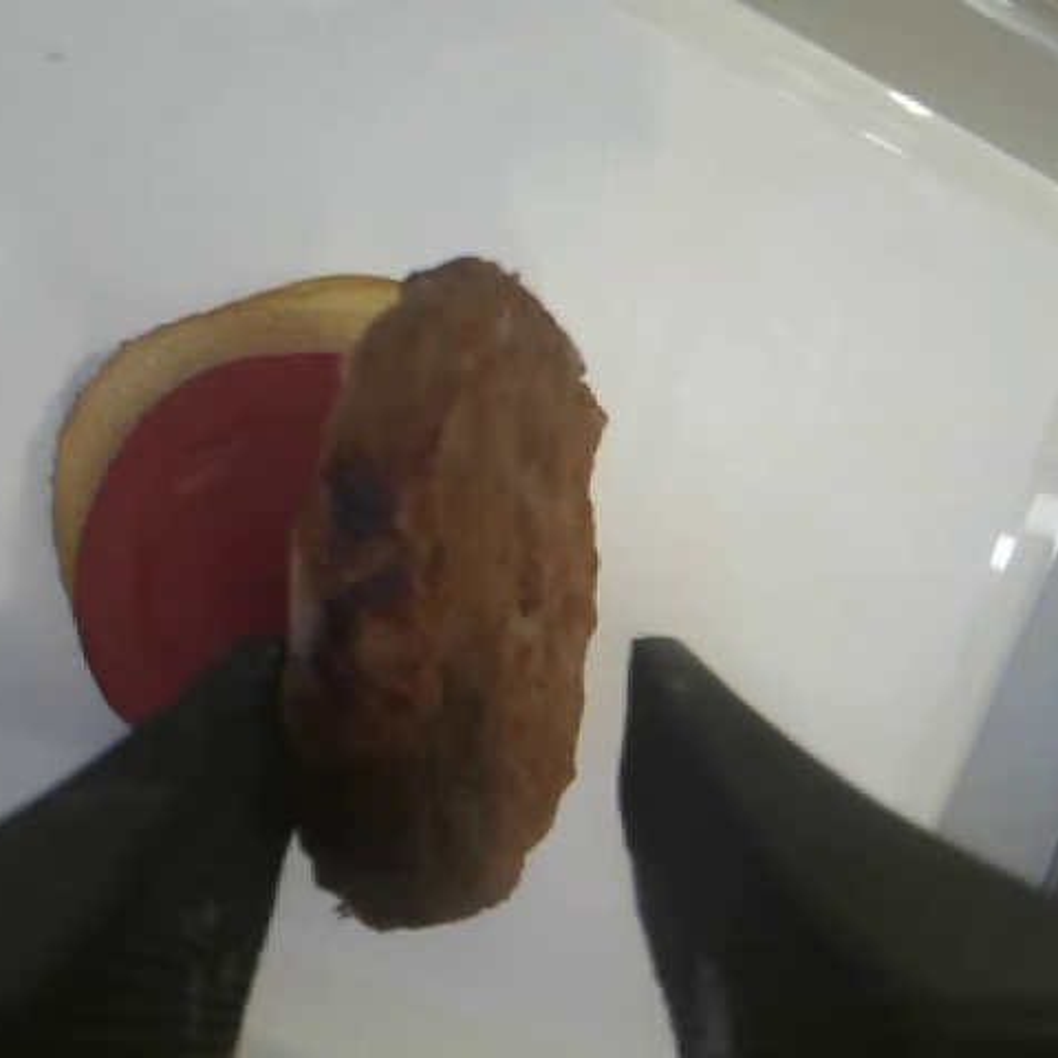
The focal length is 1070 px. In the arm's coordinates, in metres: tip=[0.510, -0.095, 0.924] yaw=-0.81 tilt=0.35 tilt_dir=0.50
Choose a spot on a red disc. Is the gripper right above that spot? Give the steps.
Red disc: at (197, 552)
Spot straight below the gripper: (463, 716)
Offset right in the image ≈ -0.039 m
Offset up in the image ≈ 0.012 m
Image right, in the arm's axes = (cos(yaw), sin(yaw)) = (cos(-0.81), sin(-0.81)) = (0.689, -0.724)
Image up, in the arm's axes = (-sin(yaw), cos(yaw)) = (0.724, 0.689)
Move = offset right * image right + offset up * image up = -0.039 * (0.689, -0.724) + 0.012 * (0.724, 0.689) = (-0.018, 0.037) m
Target = tip + move = (0.510, -0.095) + (-0.018, 0.037) = (0.492, -0.058) m
Distance to move = sqrt((-0.018)^2 + 0.037^2) = 0.041 m
Lined up (within 0.02 m)? 0.041 >= 0.02, so no
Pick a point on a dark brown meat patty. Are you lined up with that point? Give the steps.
Dark brown meat patty: at (448, 596)
Spot straight below the gripper: (463, 716)
Offset right in the image ≈ -0.003 m
Offset up in the image ≈ 0.015 m
Image right, in the arm's axes = (cos(yaw), sin(yaw)) = (cos(-0.81), sin(-0.81)) = (0.689, -0.724)
Image up, in the arm's axes = (-sin(yaw), cos(yaw)) = (0.724, 0.689)
Move = offset right * image right + offset up * image up = -0.003 * (0.689, -0.724) + 0.015 * (0.724, 0.689) = (0.009, 0.013) m
Target = tip + move = (0.510, -0.095) + (0.009, 0.013) = (0.519, -0.082) m
Distance to move = sqrt(0.009^2 + 0.013^2) = 0.016 m
Lined up (within 0.02 m)? 0.016 < 0.02, so yes
